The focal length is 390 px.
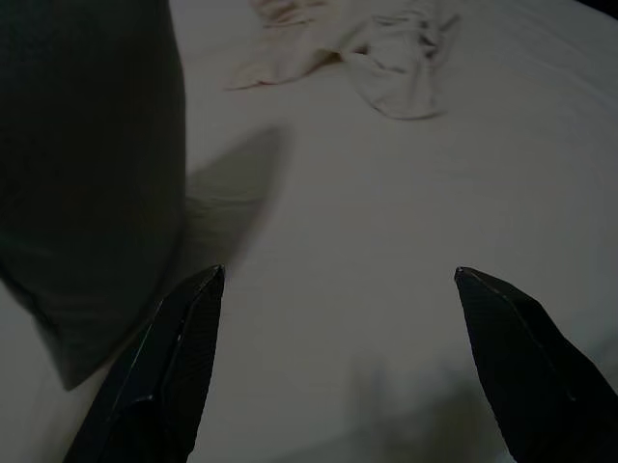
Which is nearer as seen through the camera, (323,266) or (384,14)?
(323,266)

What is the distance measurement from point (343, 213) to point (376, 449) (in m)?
0.26

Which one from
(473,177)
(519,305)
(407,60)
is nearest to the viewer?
(519,305)

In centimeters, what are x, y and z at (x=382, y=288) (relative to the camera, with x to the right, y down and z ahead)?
(7.7, 6.5, 40.6)

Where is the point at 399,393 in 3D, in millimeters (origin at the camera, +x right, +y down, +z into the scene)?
(81, 149, 348)

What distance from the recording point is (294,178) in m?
0.55

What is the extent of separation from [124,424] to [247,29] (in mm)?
956

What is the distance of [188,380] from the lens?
0.259 feet

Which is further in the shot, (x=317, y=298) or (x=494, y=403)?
(x=317, y=298)

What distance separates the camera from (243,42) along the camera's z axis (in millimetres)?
878

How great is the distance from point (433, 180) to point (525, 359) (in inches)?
16.51

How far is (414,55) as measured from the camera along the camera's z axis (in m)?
0.59

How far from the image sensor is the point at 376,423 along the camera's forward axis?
34.4cm

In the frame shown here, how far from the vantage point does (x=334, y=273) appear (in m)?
0.43

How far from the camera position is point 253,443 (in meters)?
0.36

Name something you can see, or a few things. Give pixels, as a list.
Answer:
- pillow [88,145]

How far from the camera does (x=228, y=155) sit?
0.62 metres

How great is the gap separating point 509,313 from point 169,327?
7.2 cm
